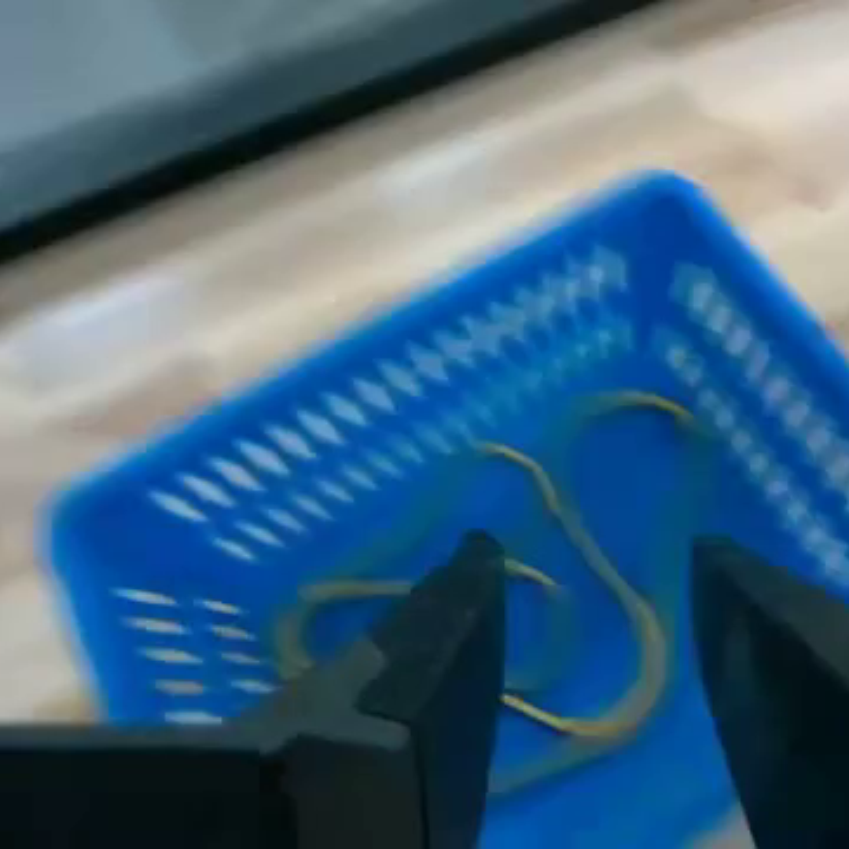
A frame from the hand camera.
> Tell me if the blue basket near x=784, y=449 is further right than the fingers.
Yes
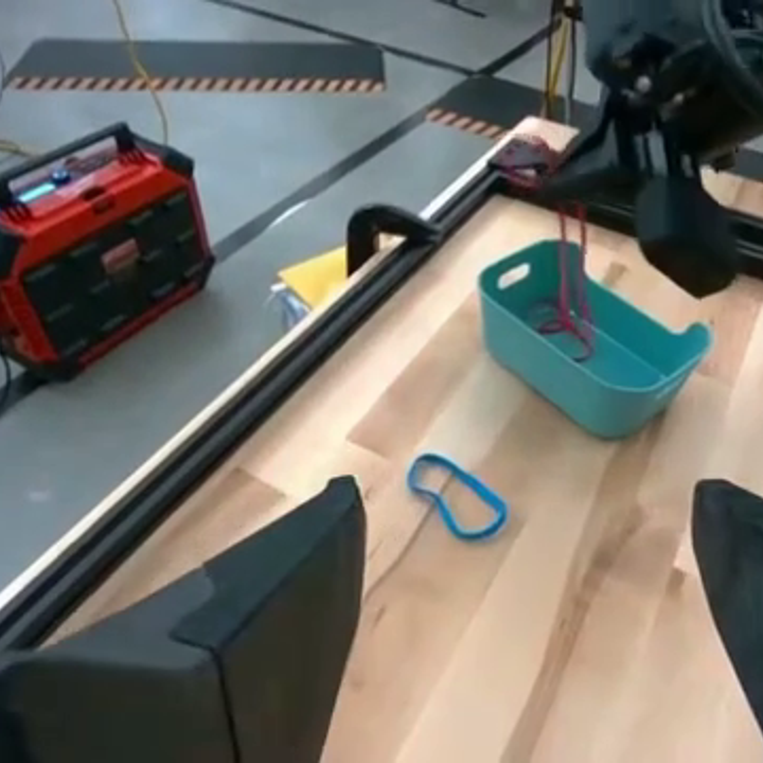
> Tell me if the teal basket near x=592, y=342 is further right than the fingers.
Yes
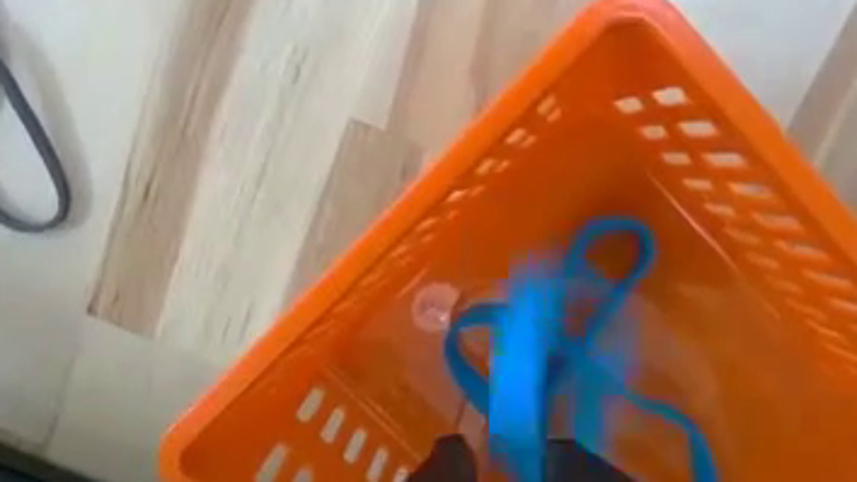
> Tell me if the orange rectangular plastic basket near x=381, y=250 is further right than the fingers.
No
